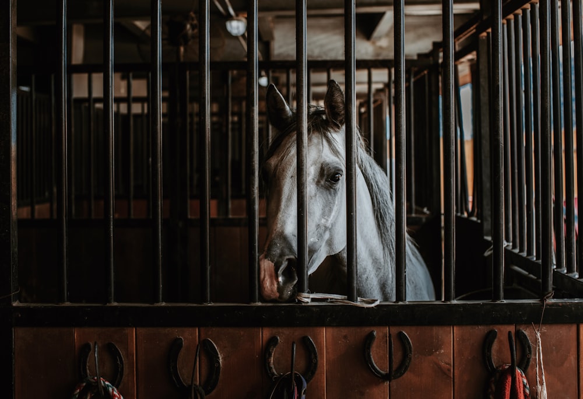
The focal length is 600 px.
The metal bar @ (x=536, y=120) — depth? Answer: It's roughly 2.058 metres from the lens.
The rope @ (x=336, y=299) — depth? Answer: It's roughly 1.612 metres from the lens.
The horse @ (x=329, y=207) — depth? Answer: It's roughly 1.877 metres from the lens.
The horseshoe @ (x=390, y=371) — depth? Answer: It's roughly 1.563 metres from the lens.
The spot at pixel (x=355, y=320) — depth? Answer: It's roughly 1.560 metres from the lens.
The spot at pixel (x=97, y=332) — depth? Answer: It's roughly 1.584 metres from the lens.
